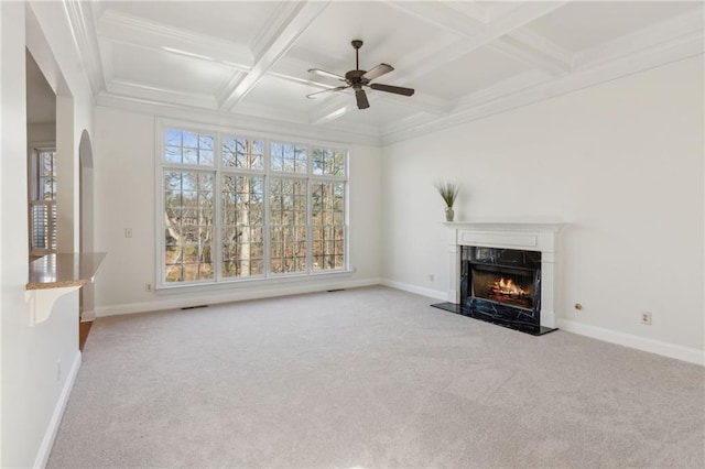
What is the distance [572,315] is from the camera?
4.26 m

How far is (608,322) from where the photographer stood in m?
3.95

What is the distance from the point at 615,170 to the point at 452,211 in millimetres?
2061

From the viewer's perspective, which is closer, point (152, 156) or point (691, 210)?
point (691, 210)

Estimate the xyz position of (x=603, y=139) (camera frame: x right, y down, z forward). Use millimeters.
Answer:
(2606, -991, 3967)

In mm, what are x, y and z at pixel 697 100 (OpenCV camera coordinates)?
(3015, -1168, 3330)

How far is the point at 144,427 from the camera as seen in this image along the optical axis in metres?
2.29

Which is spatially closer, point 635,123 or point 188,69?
point 635,123

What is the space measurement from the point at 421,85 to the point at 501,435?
3997 millimetres

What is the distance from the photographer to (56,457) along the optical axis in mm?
2008

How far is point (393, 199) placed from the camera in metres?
6.90

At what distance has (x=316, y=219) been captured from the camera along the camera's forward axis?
21.8 feet

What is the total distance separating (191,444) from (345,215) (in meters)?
5.12

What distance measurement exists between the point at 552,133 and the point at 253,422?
4.28m

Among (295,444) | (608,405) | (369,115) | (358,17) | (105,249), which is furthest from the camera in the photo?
(369,115)

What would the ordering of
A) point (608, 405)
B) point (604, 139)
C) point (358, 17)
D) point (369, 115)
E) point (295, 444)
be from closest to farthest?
point (295, 444), point (608, 405), point (358, 17), point (604, 139), point (369, 115)

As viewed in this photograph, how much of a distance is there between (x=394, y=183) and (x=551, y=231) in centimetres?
307

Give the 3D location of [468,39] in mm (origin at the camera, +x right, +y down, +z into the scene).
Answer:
(1041, -1752, 3418)

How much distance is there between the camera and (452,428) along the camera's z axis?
2.28 meters

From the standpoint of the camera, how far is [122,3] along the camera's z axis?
310 cm

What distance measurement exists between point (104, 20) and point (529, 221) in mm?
4803

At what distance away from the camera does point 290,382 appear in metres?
2.93
